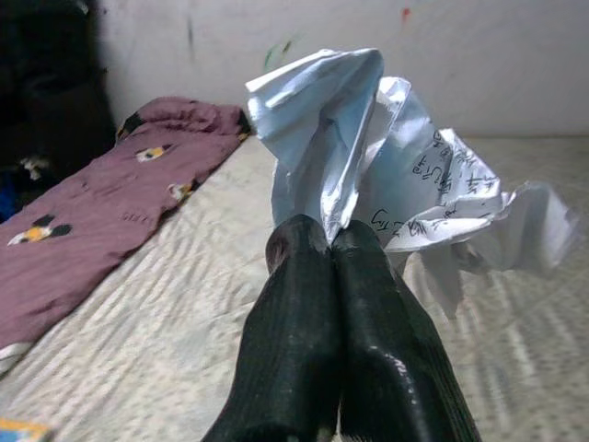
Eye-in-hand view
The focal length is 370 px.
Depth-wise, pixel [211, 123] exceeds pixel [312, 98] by 118.8cm.
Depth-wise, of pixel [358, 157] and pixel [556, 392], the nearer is pixel [358, 157].
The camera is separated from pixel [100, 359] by 56.2cm.
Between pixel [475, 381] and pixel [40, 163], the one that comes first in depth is pixel [475, 381].
